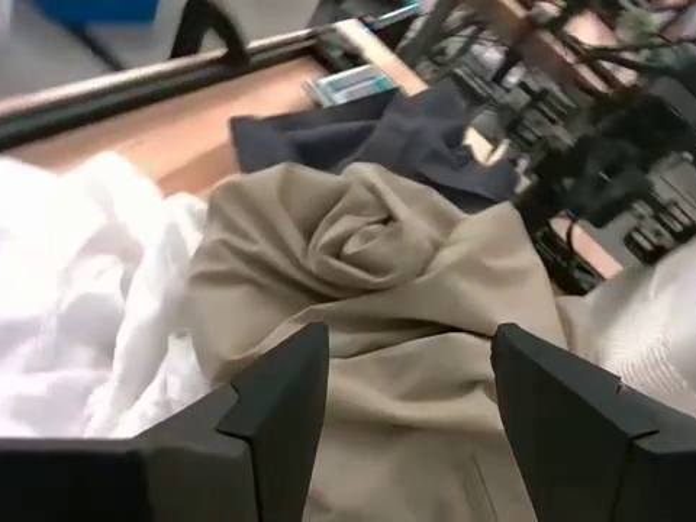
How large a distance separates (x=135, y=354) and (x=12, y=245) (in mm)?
91

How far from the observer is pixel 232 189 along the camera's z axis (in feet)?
0.90

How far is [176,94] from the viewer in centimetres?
47.7

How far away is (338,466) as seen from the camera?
207 mm

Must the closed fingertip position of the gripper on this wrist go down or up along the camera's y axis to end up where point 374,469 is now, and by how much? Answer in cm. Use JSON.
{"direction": "down", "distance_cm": 7.3}

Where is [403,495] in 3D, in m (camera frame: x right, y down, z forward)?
(0.025, 0.105, 0.207)

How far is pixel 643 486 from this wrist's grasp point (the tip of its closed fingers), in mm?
59

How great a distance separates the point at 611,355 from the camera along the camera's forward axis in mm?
311

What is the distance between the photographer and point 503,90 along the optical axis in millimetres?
2698

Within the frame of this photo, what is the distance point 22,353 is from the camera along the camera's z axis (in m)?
0.25

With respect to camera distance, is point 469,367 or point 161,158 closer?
point 469,367

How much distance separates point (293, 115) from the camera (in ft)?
1.55

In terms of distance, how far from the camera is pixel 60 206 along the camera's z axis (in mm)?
307

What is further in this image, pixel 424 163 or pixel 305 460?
pixel 424 163

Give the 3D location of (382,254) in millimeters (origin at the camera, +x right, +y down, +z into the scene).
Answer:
(17, -3, 233)

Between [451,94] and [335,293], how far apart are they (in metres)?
0.40

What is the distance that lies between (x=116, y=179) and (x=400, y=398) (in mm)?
250

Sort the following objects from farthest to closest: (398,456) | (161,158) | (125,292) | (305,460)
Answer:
(161,158) > (125,292) > (398,456) > (305,460)

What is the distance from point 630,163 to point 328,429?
0.34 metres

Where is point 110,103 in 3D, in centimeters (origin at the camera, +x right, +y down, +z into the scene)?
(-20.7, -13.7, 42.0)

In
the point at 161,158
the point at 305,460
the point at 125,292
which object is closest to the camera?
the point at 305,460

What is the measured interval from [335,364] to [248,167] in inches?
9.38

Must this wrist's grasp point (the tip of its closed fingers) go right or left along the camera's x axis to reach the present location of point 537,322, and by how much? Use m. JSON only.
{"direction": "right", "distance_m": 0.091}

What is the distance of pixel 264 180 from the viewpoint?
273mm

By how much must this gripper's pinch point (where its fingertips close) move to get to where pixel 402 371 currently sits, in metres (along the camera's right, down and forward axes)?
(0.010, 0.033, 0.112)

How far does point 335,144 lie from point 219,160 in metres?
0.11

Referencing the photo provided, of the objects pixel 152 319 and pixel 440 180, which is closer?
pixel 152 319
